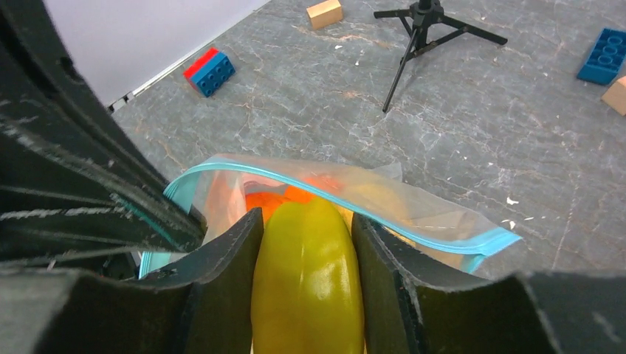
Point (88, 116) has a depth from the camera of 0.107 metres.
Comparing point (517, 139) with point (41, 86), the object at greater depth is point (517, 139).
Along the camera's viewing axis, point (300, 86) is 0.458 metres out.
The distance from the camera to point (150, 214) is 0.120 metres.
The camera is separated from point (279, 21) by 0.534 metres.
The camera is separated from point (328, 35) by 0.494 metres.
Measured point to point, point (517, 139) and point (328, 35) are 0.305 metres apart.
